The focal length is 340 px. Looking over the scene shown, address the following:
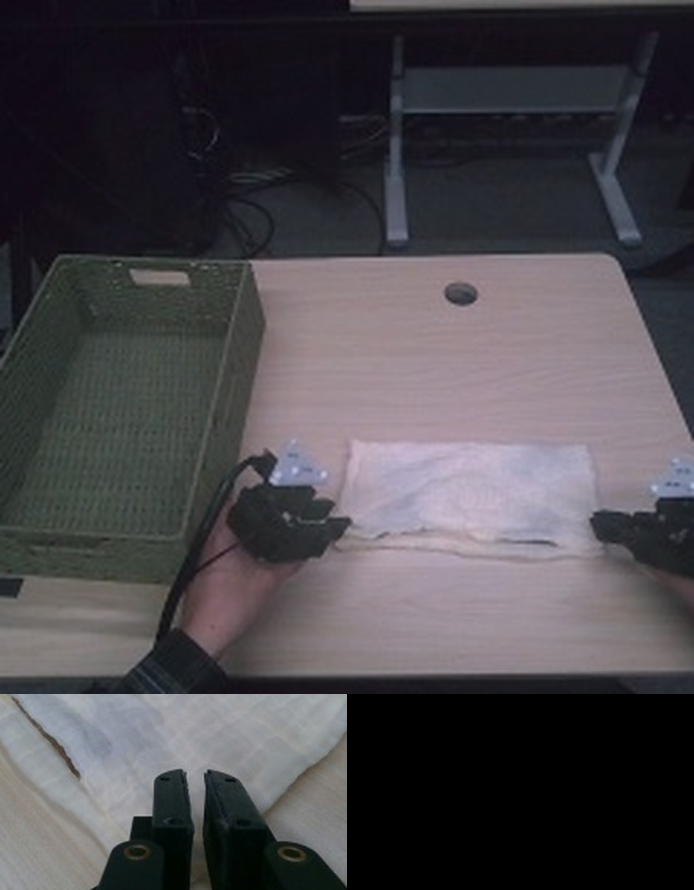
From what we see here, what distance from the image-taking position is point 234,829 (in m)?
0.07

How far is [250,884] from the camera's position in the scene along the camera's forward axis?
0.248 feet

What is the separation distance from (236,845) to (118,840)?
56mm

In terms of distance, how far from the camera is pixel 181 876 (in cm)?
7.6

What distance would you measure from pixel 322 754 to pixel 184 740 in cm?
5.4

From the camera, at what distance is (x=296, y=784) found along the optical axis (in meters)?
0.13

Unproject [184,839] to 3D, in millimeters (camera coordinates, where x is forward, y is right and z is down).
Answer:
(74, 2, 10)

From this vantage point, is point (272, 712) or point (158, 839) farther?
point (272, 712)

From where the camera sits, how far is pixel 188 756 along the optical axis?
0.13 m

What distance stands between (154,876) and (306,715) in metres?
0.11

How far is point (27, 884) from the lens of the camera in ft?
0.41

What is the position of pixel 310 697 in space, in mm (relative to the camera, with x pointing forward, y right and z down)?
(147, 59, -41)

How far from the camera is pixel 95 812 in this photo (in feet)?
0.44

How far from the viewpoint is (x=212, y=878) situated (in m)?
0.09

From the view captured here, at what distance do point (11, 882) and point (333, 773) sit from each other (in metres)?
0.13

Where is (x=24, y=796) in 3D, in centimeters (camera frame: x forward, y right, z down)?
(14.0, -6.2, 0.2)

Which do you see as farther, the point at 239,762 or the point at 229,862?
the point at 239,762

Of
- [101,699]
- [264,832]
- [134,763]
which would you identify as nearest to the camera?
[264,832]

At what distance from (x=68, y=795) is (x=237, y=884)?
86 mm

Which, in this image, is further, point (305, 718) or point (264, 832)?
point (305, 718)

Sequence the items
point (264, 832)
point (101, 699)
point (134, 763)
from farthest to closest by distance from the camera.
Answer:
point (101, 699), point (134, 763), point (264, 832)

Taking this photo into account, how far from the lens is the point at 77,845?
0.13m
